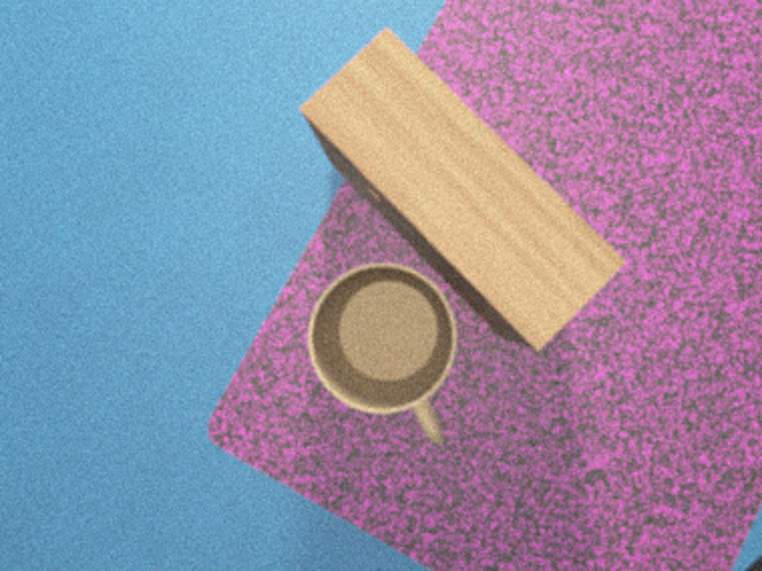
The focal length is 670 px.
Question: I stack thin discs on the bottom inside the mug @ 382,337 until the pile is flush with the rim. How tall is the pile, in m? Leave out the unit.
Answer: 0.111

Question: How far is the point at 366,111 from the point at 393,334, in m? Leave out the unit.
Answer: 0.210

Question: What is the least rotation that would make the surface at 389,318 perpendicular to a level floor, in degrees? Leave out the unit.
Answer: 90

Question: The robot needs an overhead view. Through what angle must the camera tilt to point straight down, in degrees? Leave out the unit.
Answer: 3

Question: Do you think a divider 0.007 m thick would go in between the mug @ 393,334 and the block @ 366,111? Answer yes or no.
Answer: Yes.

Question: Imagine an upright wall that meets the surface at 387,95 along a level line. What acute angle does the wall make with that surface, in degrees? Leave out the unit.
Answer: 90

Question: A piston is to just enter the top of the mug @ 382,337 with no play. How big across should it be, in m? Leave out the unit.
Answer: 0.090

